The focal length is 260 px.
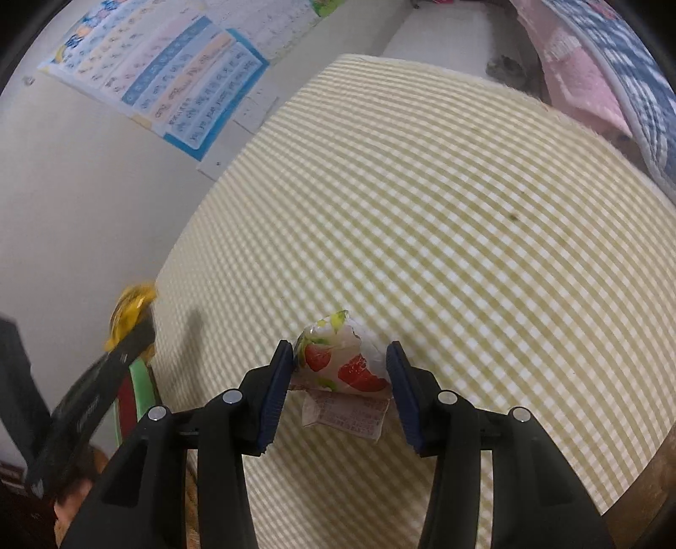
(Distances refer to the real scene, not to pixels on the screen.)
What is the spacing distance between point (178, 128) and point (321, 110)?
45.3cm

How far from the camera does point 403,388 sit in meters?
0.09

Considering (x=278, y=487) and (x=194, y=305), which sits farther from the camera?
(x=194, y=305)

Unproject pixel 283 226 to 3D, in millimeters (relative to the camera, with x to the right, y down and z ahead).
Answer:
(-51, -56, 237)

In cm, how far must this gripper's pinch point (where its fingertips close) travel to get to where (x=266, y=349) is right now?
10.5

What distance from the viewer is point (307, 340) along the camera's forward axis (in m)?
0.12

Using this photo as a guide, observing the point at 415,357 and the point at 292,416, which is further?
the point at 292,416

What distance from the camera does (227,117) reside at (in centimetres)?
55.4

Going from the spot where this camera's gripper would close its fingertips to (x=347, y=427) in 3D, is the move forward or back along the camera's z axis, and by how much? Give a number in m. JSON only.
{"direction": "back", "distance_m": 0.027}

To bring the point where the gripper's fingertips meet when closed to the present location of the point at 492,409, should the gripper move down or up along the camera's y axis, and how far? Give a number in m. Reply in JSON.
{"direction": "down", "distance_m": 0.037}

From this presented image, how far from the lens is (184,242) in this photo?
1.089ft

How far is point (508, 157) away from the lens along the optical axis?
0.494 feet

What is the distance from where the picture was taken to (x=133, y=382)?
0.28m

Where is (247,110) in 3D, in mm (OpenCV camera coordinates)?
(-261, -505, 591)

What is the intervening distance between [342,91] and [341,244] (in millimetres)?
214

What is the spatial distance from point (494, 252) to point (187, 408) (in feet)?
1.14

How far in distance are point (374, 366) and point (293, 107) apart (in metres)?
0.34

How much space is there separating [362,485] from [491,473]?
3.53 inches

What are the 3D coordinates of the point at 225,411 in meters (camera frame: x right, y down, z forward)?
(-0.034, 0.037, 0.066)

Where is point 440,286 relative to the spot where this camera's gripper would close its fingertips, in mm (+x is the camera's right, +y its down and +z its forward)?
(65, -36, 29)

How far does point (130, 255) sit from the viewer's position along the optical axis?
1.541 feet

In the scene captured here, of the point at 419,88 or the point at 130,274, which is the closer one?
the point at 419,88

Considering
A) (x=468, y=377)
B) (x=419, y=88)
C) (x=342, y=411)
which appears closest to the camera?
(x=342, y=411)

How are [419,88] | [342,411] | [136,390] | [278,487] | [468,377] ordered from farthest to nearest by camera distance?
1. [136,390]
2. [419,88]
3. [278,487]
4. [468,377]
5. [342,411]

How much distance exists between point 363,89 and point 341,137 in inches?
3.36

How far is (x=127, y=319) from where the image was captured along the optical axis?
6.03 inches

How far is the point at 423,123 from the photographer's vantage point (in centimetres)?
19.2
